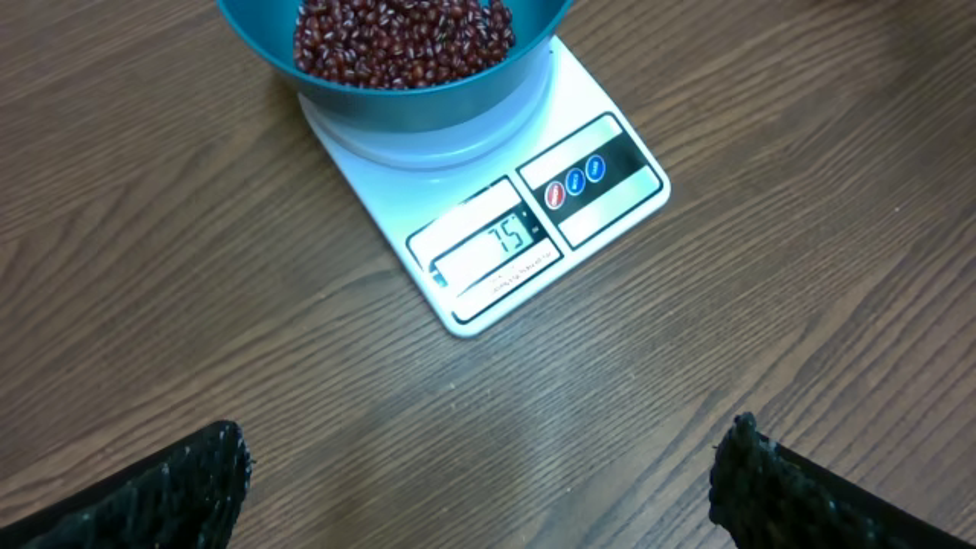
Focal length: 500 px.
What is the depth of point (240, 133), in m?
0.301
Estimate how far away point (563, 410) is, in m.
0.264
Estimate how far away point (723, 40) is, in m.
0.326
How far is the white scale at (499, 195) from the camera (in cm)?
29.0
